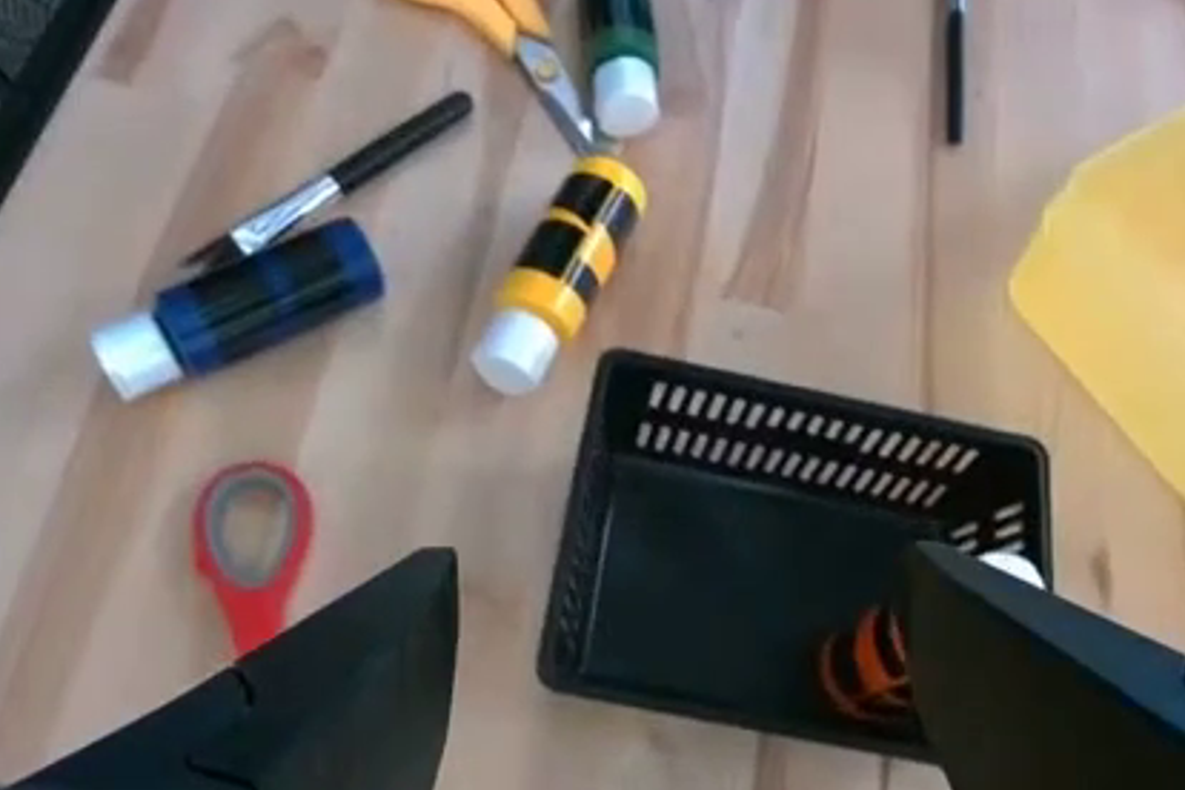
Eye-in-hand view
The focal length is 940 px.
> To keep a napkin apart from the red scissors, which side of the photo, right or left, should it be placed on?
right
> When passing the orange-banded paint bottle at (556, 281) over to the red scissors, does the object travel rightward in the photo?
no
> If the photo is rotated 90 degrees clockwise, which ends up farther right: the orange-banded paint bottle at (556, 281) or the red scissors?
the orange-banded paint bottle
